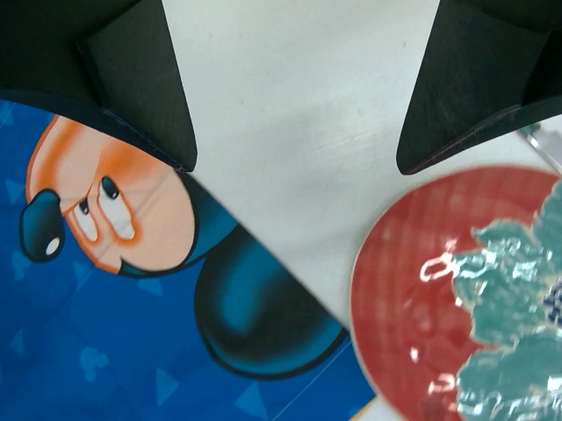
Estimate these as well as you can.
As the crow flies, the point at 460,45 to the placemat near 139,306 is 0.362 m.
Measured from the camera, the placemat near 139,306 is 0.356 m away.
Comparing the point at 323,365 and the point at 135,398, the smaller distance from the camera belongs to the point at 323,365.
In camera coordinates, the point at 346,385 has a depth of 0.289 m.
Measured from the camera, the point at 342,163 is 0.312 m away.
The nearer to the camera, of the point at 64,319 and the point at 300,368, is the point at 300,368.
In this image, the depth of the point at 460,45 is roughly 0.098 m.
